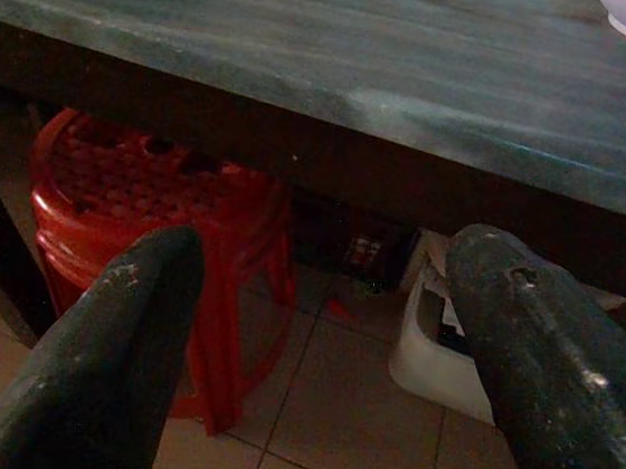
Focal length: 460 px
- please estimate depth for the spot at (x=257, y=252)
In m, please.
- 0.522 m
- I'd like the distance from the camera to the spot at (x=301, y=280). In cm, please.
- 93.8 cm
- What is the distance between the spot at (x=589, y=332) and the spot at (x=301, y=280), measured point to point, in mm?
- 881 mm
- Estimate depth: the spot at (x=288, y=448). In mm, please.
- 759 mm
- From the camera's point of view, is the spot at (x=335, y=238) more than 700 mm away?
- yes
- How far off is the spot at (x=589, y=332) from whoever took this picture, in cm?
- 6.4 cm
